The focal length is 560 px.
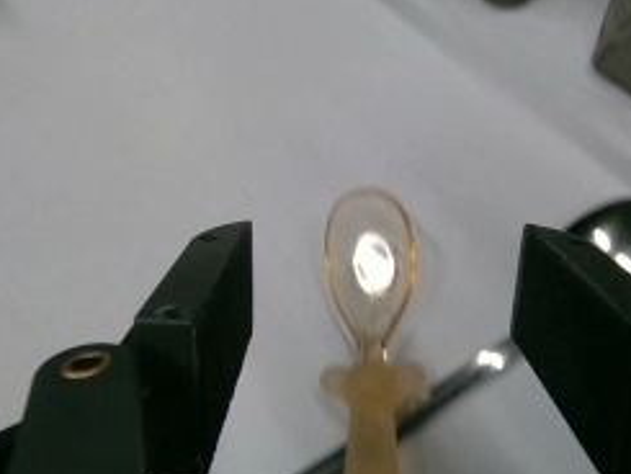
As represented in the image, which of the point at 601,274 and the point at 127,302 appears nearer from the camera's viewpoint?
the point at 601,274

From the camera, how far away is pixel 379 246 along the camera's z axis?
176 mm

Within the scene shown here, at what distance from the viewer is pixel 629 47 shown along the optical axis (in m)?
0.179

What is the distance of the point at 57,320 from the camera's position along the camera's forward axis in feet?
0.591

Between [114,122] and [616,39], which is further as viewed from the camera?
[114,122]

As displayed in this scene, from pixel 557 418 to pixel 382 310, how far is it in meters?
0.054

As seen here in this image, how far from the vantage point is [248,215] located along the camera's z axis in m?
0.189

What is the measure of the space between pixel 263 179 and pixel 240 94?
45 millimetres

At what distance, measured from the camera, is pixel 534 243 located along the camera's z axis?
0.095m

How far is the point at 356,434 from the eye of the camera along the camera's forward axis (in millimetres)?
139

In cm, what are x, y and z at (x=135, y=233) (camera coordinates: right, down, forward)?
(-6.2, -0.1, 19.3)

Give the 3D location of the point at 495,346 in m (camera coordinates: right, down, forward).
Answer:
(0.050, 0.030, 0.154)

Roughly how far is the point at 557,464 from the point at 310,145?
125mm

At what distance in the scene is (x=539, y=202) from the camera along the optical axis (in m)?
0.175

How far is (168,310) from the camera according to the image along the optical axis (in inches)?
2.89

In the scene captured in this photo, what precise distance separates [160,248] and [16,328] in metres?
0.051

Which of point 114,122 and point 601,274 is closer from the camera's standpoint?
point 601,274

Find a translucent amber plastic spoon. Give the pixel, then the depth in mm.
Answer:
(372, 300), 167 mm
